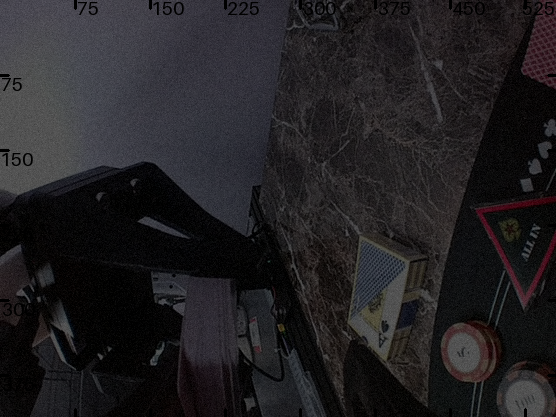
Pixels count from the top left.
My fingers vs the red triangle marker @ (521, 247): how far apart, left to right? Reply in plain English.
Looks like 4.9 inches right.
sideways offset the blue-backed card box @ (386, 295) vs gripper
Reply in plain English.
Something like 3.5 inches right.
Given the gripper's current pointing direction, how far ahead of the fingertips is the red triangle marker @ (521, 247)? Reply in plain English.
That'd be 1.2 inches.
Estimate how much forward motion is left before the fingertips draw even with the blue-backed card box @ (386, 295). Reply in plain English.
Roughly 3.9 inches.
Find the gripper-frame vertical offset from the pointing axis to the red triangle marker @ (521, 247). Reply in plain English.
0.9 inches up.
